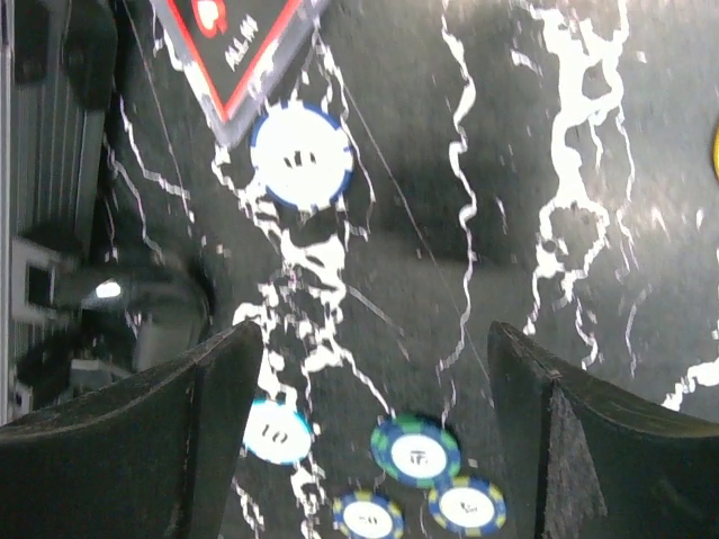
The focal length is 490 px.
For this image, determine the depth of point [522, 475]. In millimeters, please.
About 104 millimeters.
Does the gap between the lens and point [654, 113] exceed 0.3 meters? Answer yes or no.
no
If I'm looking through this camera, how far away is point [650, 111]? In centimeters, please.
Looks like 15.0 centimeters.
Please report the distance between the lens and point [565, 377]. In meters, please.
0.093 meters from the camera.
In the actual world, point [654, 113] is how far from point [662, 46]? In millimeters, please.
Roughly 20 millimeters in a straight line.
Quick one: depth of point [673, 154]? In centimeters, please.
I'd say 15.4 centimeters.
